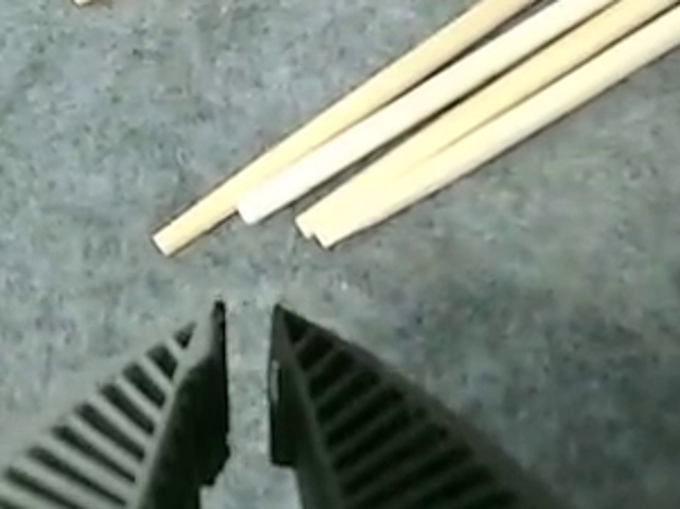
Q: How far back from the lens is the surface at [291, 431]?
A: 11.8 centimeters.
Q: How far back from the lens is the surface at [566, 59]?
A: 17.4 centimeters.
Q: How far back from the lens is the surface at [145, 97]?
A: 19.0 centimeters.
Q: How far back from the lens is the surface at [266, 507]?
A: 16.3 centimeters.
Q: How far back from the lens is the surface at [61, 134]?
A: 19.1 centimeters.
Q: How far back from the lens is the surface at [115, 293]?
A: 17.9 centimeters.
